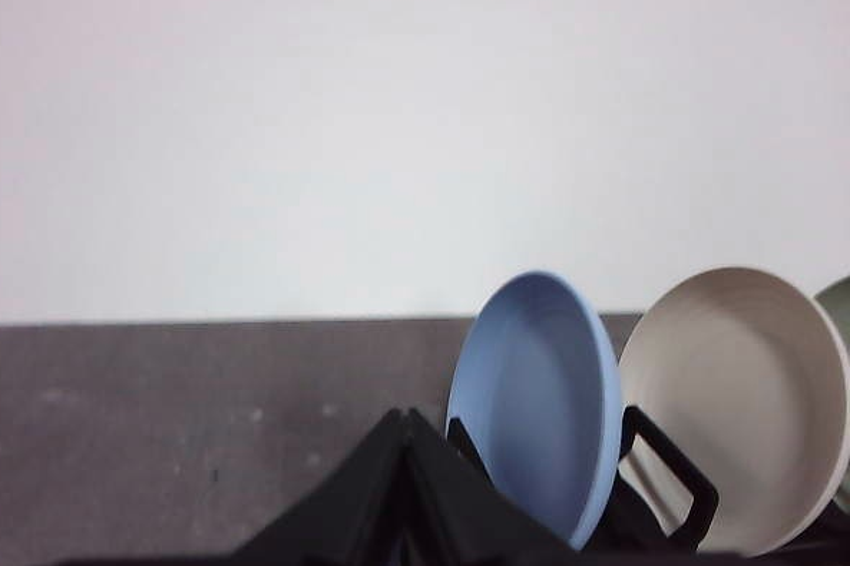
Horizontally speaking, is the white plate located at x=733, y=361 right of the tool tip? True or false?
true
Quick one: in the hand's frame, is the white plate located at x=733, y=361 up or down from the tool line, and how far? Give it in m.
down by 0.138 meters
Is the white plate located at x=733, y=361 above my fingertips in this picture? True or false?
true
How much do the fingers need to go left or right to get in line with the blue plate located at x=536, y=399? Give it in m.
right by 0.090 meters
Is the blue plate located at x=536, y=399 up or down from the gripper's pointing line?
down
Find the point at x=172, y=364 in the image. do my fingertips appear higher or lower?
lower
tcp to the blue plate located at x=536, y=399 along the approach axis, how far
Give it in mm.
approximately 282 millimeters
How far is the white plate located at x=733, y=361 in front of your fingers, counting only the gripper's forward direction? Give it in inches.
approximately 12.8 inches
